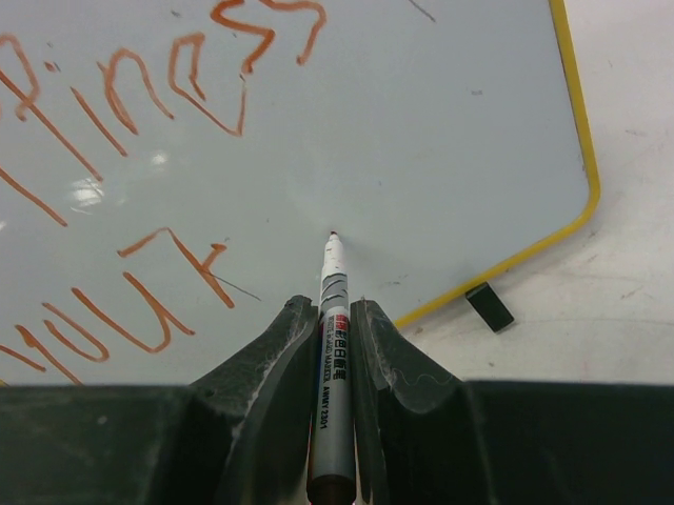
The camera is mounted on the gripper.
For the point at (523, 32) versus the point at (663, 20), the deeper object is the point at (663, 20).
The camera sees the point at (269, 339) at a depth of 10.3 cm.
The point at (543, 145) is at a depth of 20.3 cm.
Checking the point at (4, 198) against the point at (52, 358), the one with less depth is the point at (4, 198).
